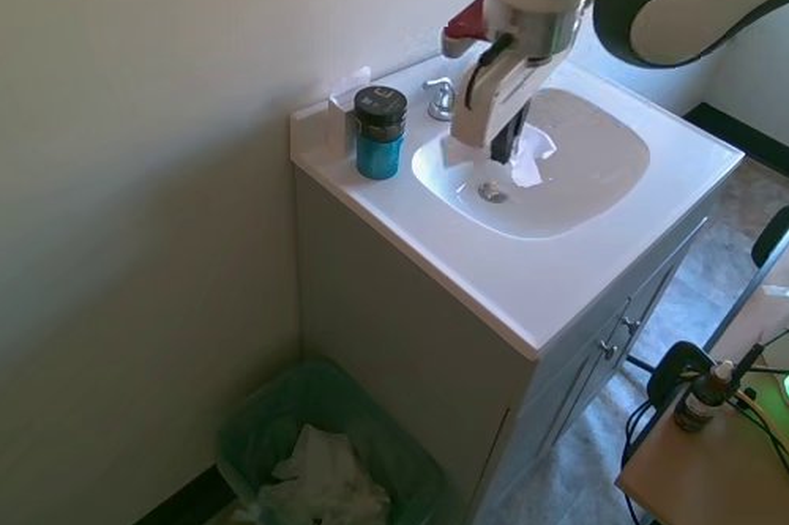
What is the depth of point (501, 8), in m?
0.538
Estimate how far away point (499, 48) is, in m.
0.545
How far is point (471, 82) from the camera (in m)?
0.531
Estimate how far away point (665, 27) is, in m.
0.429
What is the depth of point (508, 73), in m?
0.554
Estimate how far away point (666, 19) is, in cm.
42.5
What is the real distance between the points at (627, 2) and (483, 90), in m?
0.153
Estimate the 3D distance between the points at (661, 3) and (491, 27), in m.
0.177
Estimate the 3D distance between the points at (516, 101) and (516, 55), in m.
0.058
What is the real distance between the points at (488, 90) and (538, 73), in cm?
10.8
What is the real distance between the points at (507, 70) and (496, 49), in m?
0.022
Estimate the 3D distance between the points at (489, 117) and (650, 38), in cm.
16.9
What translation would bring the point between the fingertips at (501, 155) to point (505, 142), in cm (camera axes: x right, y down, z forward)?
0.2, -1.1, -3.8
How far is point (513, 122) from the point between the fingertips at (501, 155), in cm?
6.9
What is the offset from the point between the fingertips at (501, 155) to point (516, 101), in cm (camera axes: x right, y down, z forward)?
0.6, -4.4, -11.1
